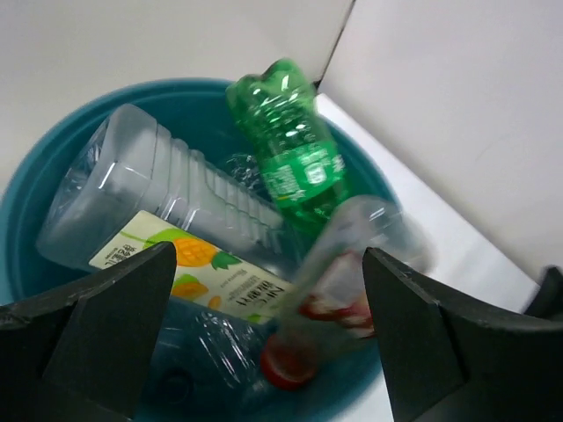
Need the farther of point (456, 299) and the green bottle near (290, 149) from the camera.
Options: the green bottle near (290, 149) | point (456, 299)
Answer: the green bottle near (290, 149)
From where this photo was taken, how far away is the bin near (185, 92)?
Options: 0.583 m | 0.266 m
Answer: 0.266 m
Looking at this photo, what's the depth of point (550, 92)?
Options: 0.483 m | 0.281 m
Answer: 0.483 m
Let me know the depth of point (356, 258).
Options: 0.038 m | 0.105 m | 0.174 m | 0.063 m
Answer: 0.174 m
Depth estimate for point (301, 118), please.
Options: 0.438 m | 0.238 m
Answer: 0.238 m
